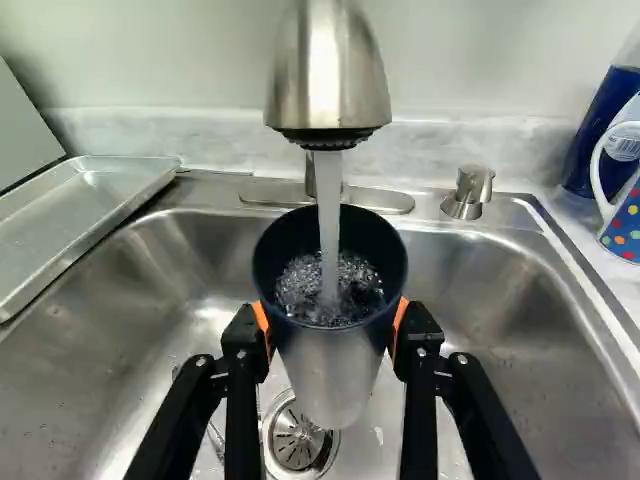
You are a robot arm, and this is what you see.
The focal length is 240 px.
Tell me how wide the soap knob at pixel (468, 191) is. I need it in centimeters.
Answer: Something like 4.5 cm.
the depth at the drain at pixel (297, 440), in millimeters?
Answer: The camera is 329 mm from the drain at pixel (297, 440).
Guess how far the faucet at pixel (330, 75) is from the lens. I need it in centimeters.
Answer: Looks like 8.1 cm.
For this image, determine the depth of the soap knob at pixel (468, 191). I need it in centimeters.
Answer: The camera is 30.4 cm from the soap knob at pixel (468, 191).
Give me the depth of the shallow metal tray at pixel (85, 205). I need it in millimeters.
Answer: About 358 mm.
